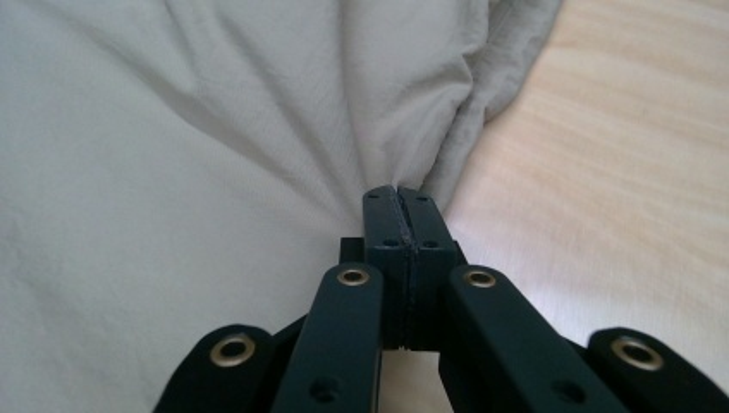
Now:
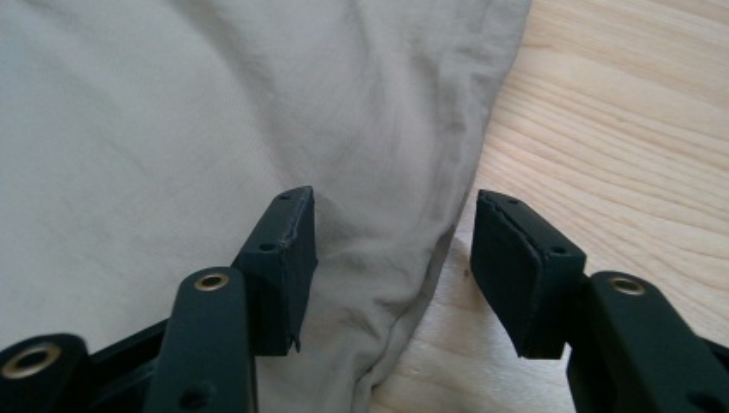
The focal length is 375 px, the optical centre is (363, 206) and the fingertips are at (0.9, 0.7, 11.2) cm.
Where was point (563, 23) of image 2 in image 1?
[590, 22]
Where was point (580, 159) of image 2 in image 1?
[603, 150]
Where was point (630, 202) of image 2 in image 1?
[654, 188]
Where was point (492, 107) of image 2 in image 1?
[512, 104]
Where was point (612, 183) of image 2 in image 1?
[637, 170]
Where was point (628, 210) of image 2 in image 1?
[651, 197]
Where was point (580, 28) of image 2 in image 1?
[607, 26]
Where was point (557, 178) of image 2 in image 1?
[580, 168]
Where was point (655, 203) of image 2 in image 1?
[679, 189]
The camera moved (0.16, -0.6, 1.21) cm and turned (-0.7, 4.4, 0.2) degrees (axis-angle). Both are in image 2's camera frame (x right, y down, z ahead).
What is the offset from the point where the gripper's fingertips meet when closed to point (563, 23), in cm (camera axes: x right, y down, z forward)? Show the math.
Match in image 1: (590, 22)
Lens distortion: small, but the point shifts too little to triangulate reliably
Depth ≈ 16.2 cm
Right of the camera = (x - centre x) · depth / focal length = (563 - 363) · 16.2 / 375 = 8.6 cm
Down from the camera = (y - centre y) · depth / focal length = (23 - 206) · 16.2 / 375 = -7.9 cm
Offset = (right, down, depth) - fingertips = (8.6, -7.9, 16.2) - (0.9, 0.7, 11.2) = (7.7, -8.6, 5.0) cm
Is that point where the fingertips would close? no
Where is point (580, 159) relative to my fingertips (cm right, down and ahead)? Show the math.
Match in image 1: (603, 150)
Lens distortion: small, but the point shifts too little to triangulate reliably
Depth ≈ 12.9 cm
Right of the camera = (x - centre x) · depth / focal length = (580 - 363) · 12.9 / 375 = 7.5 cm
Down from the camera = (y - centre y) · depth / focal length = (159 - 206) · 12.9 / 375 = -1.6 cm
Offset = (right, down, depth) - fingertips = (7.5, -1.6, 12.9) - (0.9, 0.7, 11.2) = (6.6, -2.3, 1.7) cm
Is that point where the fingertips would close? no
